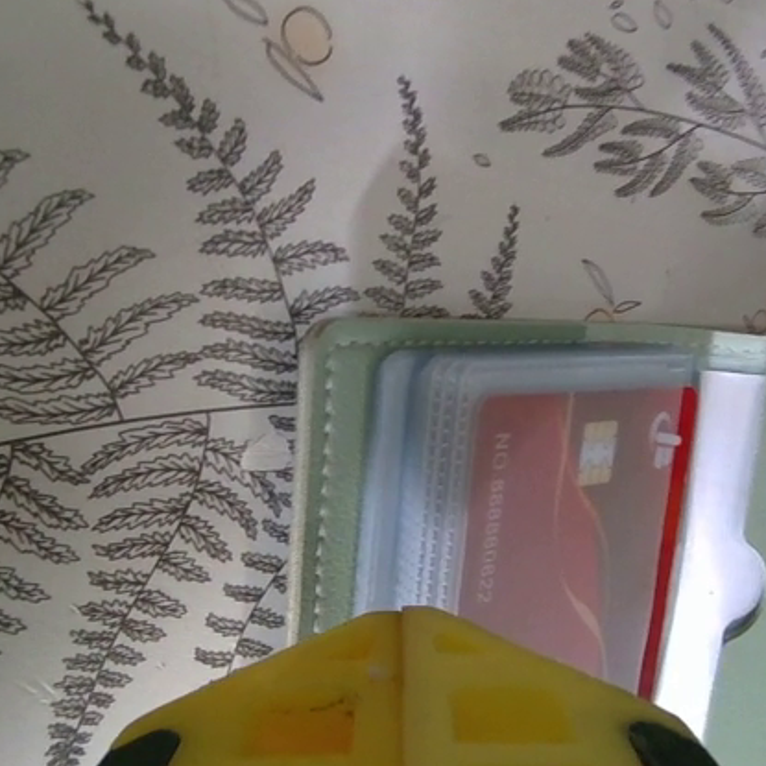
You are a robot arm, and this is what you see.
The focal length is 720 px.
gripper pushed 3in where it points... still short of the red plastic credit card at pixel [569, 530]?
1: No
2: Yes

1

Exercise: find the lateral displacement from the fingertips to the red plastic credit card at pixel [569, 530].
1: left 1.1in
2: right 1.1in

2

